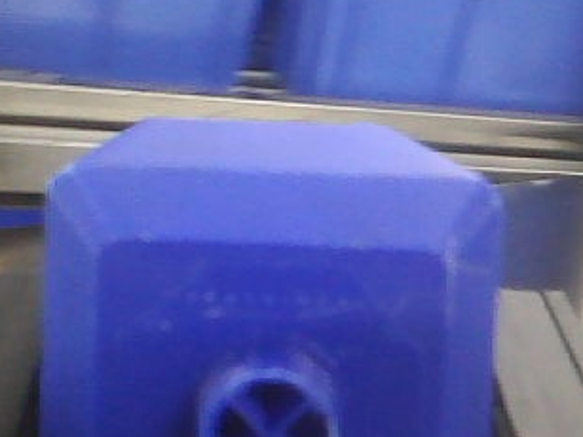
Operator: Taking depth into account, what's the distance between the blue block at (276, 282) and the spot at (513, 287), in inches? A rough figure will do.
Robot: Best guess: 22 in.
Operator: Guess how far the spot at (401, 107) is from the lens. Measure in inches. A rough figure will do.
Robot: Around 30 in.
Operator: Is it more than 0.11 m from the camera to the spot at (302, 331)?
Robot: No.
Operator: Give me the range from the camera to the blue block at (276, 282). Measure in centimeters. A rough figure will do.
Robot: The blue block at (276, 282) sits about 9 cm away.
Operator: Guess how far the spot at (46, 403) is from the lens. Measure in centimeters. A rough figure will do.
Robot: Estimated at 9 cm.
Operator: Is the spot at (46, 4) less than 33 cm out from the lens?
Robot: No.
